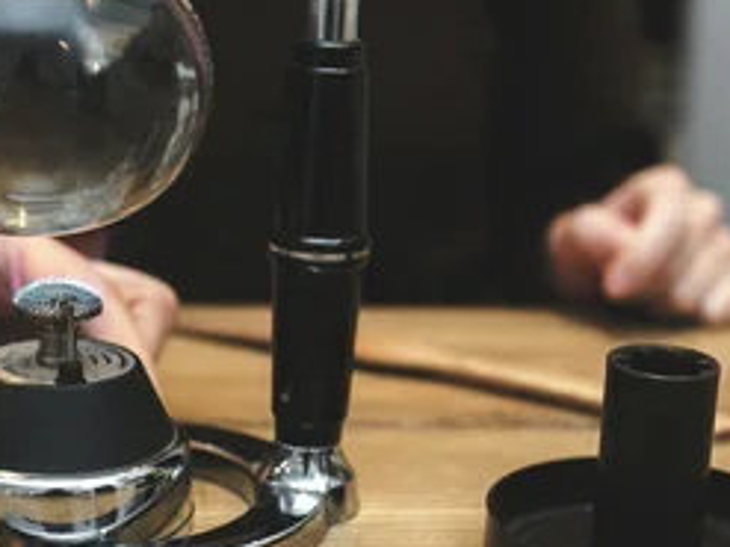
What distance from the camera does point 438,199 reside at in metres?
1.28

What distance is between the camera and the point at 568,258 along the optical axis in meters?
1.02

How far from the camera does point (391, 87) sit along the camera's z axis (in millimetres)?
1240

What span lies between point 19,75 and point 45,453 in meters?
0.14

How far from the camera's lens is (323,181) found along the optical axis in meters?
0.62

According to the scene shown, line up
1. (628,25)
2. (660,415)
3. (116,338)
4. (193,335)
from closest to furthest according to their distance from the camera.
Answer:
(660,415) < (116,338) < (193,335) < (628,25)

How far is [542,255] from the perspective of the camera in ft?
4.27

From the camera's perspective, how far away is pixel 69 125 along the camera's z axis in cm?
55

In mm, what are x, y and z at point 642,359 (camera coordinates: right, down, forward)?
(104, 32, 629)

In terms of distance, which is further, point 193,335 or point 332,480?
point 193,335

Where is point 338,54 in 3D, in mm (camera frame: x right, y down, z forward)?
(-10, -80, 616)

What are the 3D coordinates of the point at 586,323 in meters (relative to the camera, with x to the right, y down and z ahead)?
(0.13, 0.03, 0.98)

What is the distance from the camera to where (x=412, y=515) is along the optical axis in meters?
0.67

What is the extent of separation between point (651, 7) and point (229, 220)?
4.54 ft

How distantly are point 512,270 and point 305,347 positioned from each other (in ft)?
2.41

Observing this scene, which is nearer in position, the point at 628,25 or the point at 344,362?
the point at 344,362

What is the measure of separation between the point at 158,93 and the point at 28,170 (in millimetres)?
51

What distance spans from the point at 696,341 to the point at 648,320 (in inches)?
1.9

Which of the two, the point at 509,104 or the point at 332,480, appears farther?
the point at 509,104

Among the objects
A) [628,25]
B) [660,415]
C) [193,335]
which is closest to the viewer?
[660,415]

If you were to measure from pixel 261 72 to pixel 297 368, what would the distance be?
0.58 meters

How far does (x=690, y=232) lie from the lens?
100 cm

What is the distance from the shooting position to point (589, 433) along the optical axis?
2.58 ft
